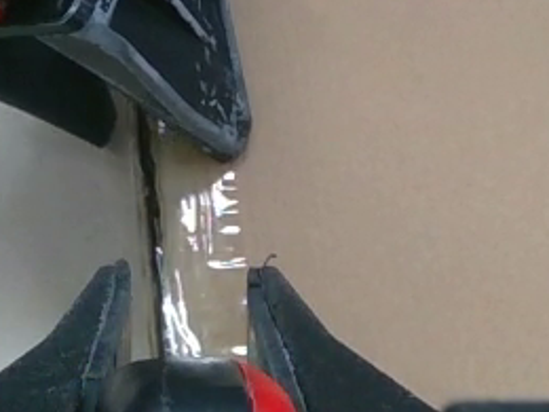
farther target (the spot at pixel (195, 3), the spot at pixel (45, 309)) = the spot at pixel (45, 309)
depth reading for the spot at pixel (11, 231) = 12.7 inches
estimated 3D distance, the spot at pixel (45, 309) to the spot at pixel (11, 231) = 1.3 inches
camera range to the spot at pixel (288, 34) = 11.5 inches
